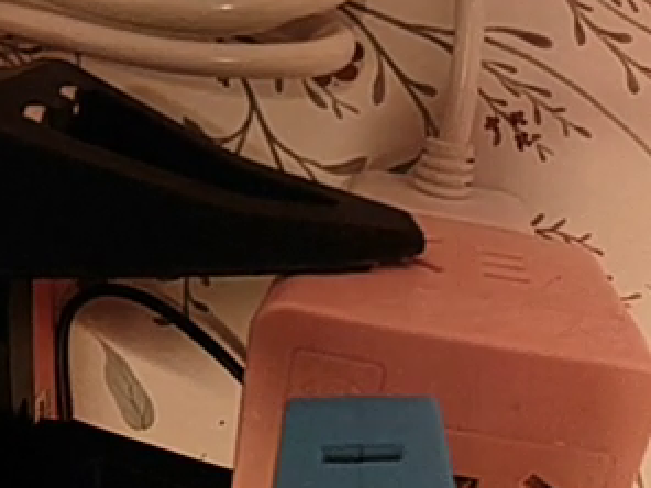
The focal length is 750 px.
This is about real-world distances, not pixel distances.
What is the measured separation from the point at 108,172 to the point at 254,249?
24mm

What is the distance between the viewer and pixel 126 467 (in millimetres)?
151

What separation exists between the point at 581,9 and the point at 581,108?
0.02 m

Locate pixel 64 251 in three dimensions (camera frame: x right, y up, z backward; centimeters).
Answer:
(-3.5, -0.1, -9.6)

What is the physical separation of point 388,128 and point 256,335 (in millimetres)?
90

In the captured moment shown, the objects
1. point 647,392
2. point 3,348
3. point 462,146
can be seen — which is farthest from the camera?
point 462,146

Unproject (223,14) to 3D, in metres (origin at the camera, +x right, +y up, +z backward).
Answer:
(-0.021, 0.046, -0.147)

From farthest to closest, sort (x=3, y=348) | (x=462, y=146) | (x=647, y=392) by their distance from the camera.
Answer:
1. (x=462, y=146)
2. (x=3, y=348)
3. (x=647, y=392)

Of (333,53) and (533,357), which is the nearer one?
(533,357)

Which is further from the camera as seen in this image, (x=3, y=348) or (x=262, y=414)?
(x=3, y=348)

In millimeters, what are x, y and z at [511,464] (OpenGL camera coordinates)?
(26, -32, -103)

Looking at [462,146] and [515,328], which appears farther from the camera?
[462,146]

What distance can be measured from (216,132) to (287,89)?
22 millimetres

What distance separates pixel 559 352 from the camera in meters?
0.10

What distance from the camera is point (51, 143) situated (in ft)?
0.30

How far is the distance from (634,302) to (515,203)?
42mm

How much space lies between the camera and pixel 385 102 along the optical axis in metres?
0.18

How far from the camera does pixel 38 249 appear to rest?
0.310 feet

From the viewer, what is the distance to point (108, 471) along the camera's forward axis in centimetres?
15.1

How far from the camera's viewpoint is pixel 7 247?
0.09m

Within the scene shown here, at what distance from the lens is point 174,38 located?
0.15 m

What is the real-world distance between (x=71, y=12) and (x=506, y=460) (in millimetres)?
125

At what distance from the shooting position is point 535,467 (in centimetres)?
10.3
